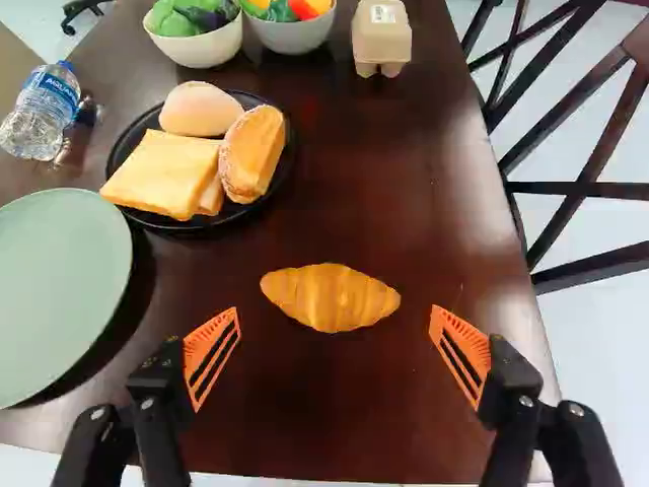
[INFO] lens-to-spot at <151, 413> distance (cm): 10.0
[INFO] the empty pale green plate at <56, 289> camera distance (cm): 26.3
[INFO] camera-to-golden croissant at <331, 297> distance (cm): 22.6
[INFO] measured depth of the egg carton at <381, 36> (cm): 37.5
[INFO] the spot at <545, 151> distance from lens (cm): 131.9
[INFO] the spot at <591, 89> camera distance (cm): 42.2
